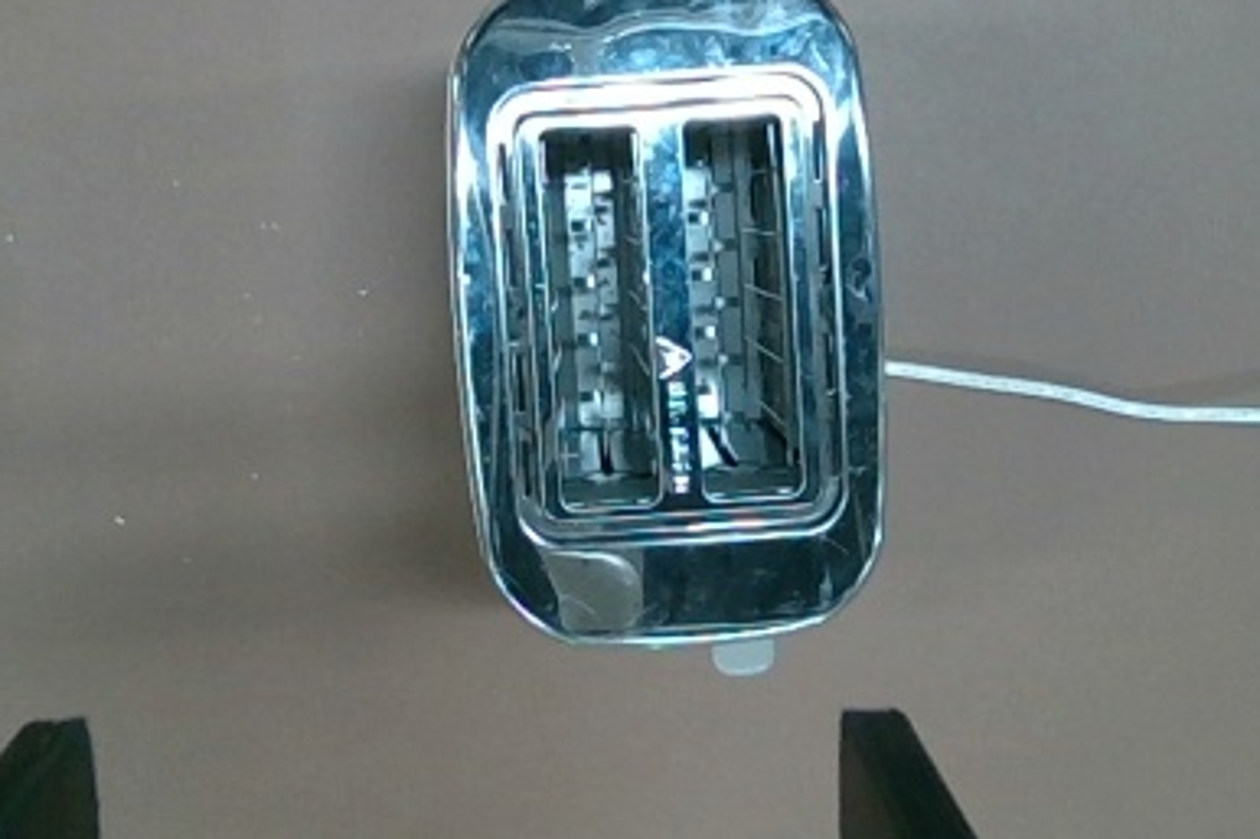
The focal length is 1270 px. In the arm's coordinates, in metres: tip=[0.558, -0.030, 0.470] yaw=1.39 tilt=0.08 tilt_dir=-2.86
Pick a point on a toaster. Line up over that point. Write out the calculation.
Toaster: at (670, 305)
Spot straight below the gripper: (545, 403)
Offset right in the image ≈ 0.045 m
Offset up in the image ≈ 0.036 m
Image right, in the arm's axes = (cos(yaw), sin(yaw)) = (cos(1.39), sin(1.39)) = (0.180, 0.984)
Image up, in the arm's axes = (-sin(yaw), cos(yaw)) = (-0.984, 0.180)
Move = offset right × image right + offset up × image up = 0.045 × (0.180, 0.984) + 0.036 × (-0.984, 0.180) = (-0.027, 0.051) m
New position = tip + move = (0.558, -0.030) + (-0.027, 0.051) = (0.531, 0.021) m
Distance to move = √((-0.027)² + 0.051²) = 0.058 m
Lined up to begin with (within 0.02 m)? 0.058 ≥ 0.02, so no
